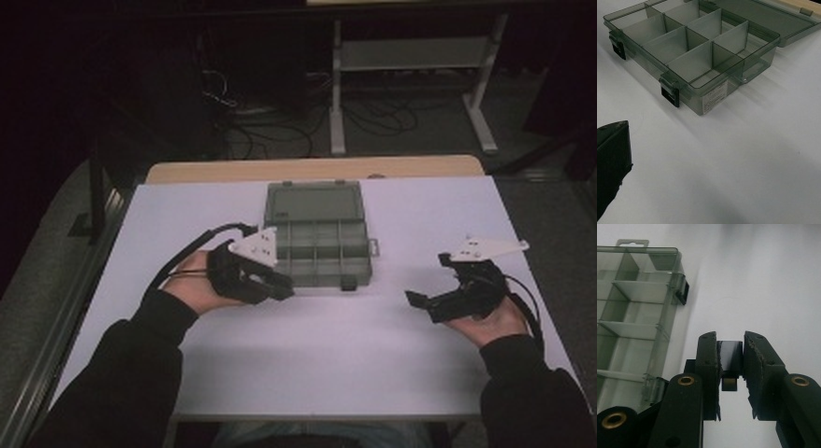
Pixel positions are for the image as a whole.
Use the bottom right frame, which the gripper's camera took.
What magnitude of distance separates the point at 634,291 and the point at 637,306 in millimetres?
25

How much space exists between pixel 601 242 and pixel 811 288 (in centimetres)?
30.4

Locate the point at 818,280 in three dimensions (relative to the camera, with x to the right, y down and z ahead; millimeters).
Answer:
(134, -68, 244)

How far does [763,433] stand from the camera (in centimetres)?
19.2

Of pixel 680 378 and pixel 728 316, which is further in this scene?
pixel 728 316

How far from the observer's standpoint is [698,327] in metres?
0.238

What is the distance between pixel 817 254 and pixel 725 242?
0.123 metres

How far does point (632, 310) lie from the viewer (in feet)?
0.832

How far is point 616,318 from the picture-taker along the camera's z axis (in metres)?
0.234

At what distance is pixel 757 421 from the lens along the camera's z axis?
0.643ft

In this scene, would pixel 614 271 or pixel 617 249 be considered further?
pixel 614 271

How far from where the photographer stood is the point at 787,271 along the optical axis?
253 mm

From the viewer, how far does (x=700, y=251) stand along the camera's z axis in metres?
0.279

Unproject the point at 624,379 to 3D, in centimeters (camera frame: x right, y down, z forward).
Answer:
(-9.1, 4.7, 22.0)

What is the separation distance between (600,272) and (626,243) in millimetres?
60

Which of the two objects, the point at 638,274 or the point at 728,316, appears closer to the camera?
the point at 728,316

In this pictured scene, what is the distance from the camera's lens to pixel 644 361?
0.228m
